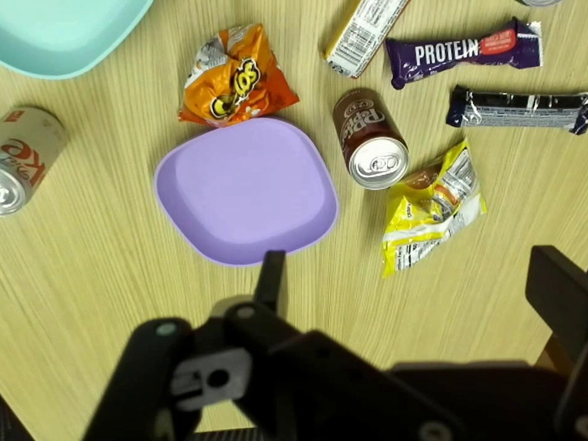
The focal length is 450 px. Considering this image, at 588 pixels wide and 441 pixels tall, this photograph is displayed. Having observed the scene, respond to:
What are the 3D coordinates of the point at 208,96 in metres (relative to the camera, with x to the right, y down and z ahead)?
(-0.073, -0.108, 0.395)

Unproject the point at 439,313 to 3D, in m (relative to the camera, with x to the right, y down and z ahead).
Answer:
(0.225, 0.144, 0.680)

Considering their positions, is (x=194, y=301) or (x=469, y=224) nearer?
(x=469, y=224)

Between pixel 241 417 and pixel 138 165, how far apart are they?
1.850ft

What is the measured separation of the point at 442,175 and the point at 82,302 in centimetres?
50.4

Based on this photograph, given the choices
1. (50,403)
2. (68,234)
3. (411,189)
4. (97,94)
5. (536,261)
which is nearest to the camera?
(536,261)

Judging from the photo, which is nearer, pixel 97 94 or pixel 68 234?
pixel 97 94

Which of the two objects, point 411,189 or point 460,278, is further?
point 460,278

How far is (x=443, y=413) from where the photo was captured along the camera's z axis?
2.82 inches

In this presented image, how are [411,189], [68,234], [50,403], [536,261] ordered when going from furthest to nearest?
[50,403] > [68,234] > [411,189] > [536,261]

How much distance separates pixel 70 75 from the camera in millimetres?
404

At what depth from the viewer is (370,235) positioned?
1.884ft

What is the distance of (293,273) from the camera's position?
61.4cm

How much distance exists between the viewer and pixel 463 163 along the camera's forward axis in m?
0.477

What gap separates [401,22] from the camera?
1.349 ft

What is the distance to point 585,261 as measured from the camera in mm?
617

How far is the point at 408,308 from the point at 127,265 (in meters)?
0.402

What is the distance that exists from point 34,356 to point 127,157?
40.3cm

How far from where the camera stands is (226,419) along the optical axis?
85.8cm

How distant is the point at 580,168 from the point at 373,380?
21.57 inches

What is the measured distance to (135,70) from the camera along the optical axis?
43.7 cm

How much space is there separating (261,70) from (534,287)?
29.3 centimetres

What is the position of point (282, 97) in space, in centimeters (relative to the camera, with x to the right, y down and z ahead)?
(-1.1, -11.9, 43.3)
